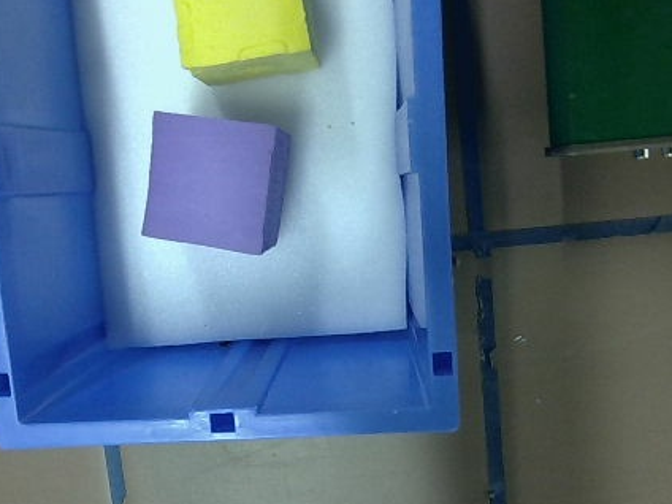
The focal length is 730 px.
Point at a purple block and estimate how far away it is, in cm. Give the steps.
Pixel: (216, 183)
Edge pixels: (207, 244), (223, 119)
Size in the image = √((223 − 207)² + (244 − 119)²) = 126 px
Real size ≈ 5.9 cm
Depth = focal length × real size ÷ size in the image = 730 × 5.9 ÷ 126 = 34.2 cm
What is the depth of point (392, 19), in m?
0.39
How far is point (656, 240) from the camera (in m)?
0.43
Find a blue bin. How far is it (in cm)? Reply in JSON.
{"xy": [62, 389], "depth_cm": 36.1}
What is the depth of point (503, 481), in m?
0.46
